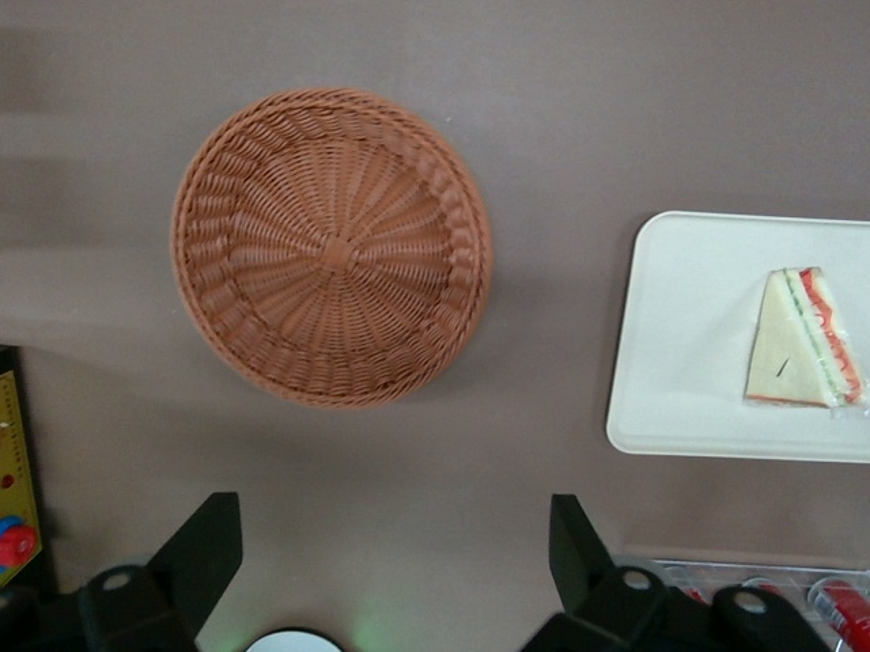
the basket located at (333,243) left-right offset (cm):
left 8.9
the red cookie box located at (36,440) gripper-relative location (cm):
no red cookie box visible
